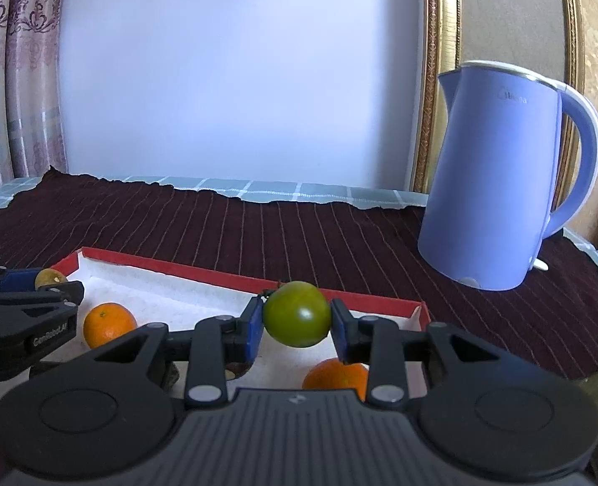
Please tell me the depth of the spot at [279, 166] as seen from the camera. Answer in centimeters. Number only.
80.1
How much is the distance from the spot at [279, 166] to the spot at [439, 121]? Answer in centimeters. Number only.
42.0
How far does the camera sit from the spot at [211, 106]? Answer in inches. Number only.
29.9
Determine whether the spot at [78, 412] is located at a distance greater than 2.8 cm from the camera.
yes
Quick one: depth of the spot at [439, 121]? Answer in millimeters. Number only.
556
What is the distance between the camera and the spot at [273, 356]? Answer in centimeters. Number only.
20.9
